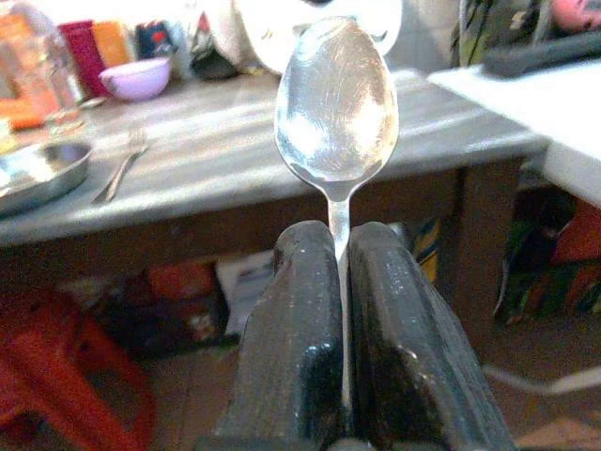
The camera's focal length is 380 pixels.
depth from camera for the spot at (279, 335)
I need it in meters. 0.060 m
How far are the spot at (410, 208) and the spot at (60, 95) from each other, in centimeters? 57.7 cm
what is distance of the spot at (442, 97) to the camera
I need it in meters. 0.509 m
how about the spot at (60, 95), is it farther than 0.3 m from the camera yep
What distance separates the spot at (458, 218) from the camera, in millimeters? 429 mm
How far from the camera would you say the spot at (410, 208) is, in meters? 0.406 m
